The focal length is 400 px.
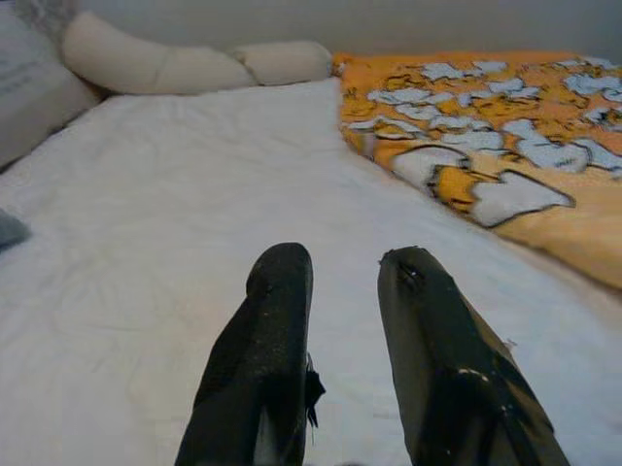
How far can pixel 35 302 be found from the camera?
0.402m

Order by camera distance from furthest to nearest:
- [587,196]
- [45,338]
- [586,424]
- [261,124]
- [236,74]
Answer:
[236,74] > [261,124] > [587,196] > [45,338] > [586,424]

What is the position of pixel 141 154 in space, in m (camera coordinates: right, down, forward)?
(-0.314, -0.147, 0.720)

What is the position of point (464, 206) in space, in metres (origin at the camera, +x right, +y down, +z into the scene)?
(0.188, -0.037, 0.496)

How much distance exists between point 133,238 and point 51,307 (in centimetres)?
12.7

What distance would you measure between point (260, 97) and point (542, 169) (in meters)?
0.660

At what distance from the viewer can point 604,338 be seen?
1.119 ft

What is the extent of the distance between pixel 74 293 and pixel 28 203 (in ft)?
0.848

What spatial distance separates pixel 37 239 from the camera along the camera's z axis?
19.72 inches

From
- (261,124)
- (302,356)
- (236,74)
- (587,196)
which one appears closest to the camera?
(302,356)

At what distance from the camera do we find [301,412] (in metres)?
0.068

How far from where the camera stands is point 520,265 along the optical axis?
419mm

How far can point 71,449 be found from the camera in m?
0.280

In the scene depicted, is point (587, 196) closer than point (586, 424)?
No

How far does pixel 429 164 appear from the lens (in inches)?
21.93

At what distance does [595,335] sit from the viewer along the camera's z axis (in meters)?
0.344

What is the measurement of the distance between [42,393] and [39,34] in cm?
90.7

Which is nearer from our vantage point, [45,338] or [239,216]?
[45,338]

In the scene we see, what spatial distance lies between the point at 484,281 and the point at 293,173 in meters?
0.339

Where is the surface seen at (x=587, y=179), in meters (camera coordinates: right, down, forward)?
(0.353, -0.073, 0.510)

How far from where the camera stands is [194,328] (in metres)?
0.366

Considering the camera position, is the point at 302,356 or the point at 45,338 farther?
the point at 45,338

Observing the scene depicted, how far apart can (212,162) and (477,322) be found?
0.660 m
